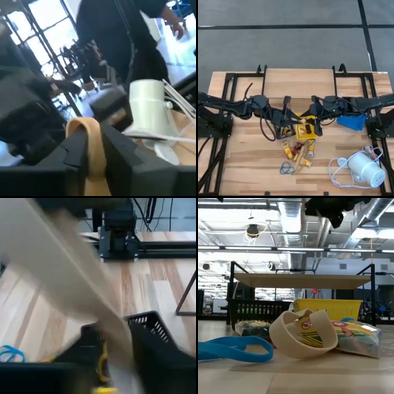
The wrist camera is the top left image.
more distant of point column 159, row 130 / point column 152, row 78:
Point column 152, row 78.
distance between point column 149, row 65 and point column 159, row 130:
0.22 m.
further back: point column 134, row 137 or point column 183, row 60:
Point column 183, row 60.
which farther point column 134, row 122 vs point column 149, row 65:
Point column 149, row 65.
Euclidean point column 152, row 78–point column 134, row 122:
0.19 m.
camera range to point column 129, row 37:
0.55 m.
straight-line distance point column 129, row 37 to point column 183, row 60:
2.68 m.
